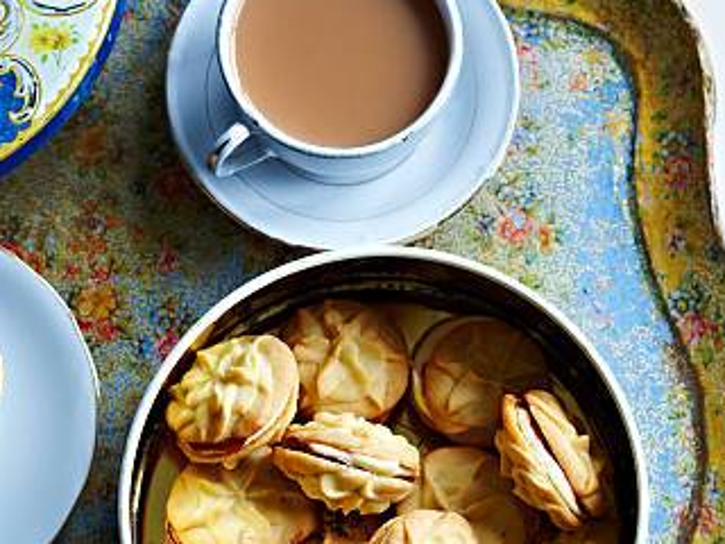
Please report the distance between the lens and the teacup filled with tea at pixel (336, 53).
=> 101.6 centimeters
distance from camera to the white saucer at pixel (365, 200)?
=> 102.5 centimeters
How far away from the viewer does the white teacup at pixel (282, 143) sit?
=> 99.2 centimeters
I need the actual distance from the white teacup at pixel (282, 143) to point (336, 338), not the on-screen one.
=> 7.9 centimeters
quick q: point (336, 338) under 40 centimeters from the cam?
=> No
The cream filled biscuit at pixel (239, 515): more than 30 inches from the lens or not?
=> Yes
